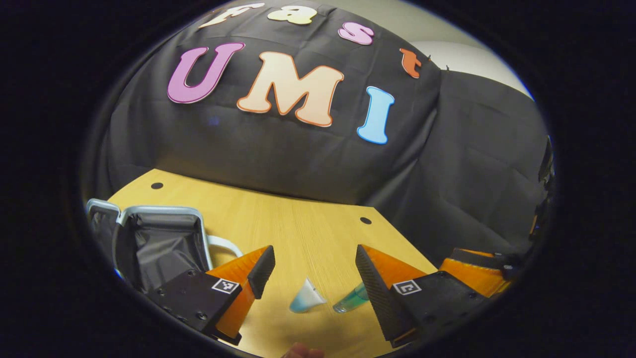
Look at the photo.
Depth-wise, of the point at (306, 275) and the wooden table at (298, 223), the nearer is the point at (306, 275).
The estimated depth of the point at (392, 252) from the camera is 17.1 inches.
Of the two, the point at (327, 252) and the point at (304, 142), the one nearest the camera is the point at (327, 252).
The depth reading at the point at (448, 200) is 20.9 inches.
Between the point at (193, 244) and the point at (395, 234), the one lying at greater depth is the point at (395, 234).
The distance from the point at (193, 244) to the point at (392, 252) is 21.9 inches.
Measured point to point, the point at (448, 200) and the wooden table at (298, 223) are 25.7 inches apart.
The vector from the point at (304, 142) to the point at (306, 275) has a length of 18.6 inches.
